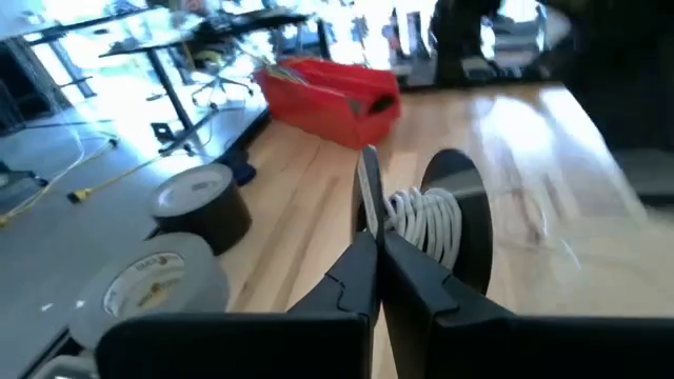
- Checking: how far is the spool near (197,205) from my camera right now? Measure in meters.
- That's 0.39 m.
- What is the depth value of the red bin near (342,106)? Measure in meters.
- 0.51 m, roughly.
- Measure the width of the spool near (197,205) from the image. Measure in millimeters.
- 97 mm wide.
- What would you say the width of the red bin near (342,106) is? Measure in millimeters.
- Probably around 136 mm.
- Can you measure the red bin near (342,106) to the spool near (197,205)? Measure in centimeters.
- approx 25 cm
